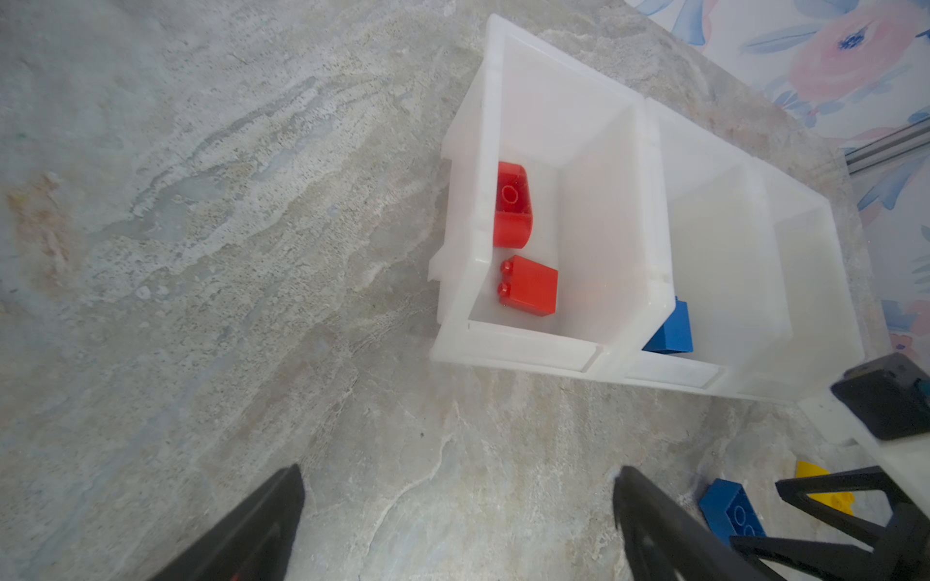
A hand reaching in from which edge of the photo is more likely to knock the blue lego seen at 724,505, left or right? right
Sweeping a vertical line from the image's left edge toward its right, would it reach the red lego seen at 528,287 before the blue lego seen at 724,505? yes
